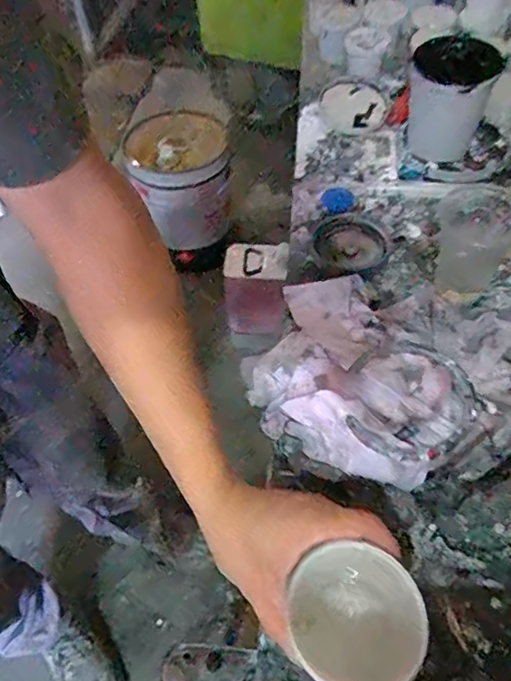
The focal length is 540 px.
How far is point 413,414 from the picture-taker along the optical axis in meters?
0.475

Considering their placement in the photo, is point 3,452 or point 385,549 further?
point 3,452

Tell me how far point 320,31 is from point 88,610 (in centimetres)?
111.5

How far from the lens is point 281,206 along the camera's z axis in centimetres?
170.1

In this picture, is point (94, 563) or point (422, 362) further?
point (94, 563)

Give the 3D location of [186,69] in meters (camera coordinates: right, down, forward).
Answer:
(-0.214, -0.840, 1.679)

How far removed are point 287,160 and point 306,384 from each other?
1322 millimetres

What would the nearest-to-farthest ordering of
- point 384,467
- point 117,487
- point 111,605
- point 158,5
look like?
point 384,467
point 117,487
point 111,605
point 158,5

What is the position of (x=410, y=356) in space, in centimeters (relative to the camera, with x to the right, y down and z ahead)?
(14.8, 1.5, 51.5)

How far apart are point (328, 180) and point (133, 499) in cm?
64.6

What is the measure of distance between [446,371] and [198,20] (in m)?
1.566

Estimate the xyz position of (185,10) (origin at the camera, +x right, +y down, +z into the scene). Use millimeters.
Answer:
(-213, -1006, 1649)

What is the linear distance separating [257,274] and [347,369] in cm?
72.7

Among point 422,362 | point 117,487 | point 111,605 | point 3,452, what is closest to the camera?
point 422,362

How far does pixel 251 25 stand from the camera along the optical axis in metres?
1.582

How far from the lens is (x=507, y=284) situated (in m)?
0.645

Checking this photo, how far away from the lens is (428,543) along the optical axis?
490 millimetres

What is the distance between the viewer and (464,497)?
498 mm

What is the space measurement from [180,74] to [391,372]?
58.39 inches

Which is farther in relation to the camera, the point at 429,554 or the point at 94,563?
the point at 94,563

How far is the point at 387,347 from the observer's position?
0.523 m

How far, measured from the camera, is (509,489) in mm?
488

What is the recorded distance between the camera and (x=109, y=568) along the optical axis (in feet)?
3.590
